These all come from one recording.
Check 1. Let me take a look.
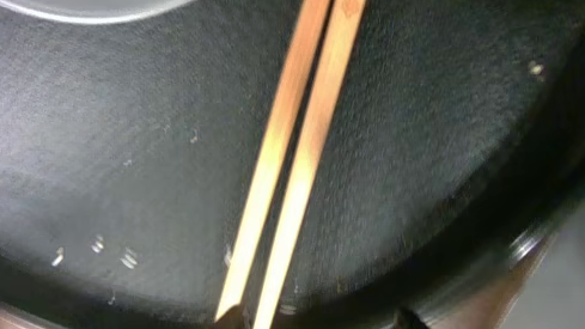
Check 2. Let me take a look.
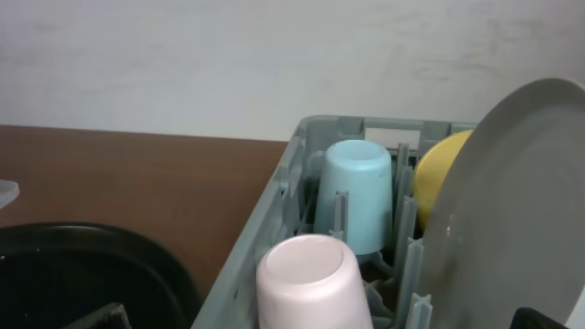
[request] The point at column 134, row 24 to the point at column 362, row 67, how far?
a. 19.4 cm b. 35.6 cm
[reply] b
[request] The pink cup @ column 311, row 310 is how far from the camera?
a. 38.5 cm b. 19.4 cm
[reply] b
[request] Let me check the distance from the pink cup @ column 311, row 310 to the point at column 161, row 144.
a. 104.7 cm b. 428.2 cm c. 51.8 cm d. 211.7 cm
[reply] c
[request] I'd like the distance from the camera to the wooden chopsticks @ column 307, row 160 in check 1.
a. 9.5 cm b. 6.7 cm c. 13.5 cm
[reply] c
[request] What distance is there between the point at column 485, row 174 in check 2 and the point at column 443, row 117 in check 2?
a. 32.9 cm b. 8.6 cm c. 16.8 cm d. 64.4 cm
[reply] a
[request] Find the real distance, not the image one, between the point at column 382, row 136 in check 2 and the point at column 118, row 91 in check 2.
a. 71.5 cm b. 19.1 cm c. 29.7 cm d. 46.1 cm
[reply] d
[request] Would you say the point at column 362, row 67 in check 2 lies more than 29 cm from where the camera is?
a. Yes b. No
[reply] a
